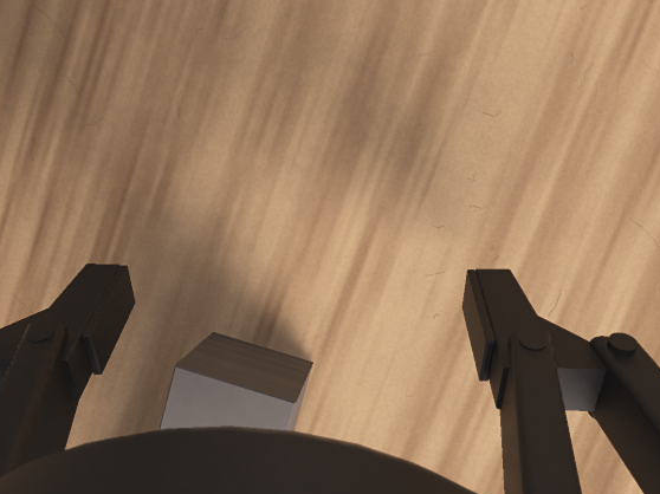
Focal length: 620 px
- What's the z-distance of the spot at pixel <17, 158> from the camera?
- 15.7 cm.
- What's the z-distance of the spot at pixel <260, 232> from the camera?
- 15.3 cm.
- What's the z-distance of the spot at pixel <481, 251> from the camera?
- 14.8 cm.
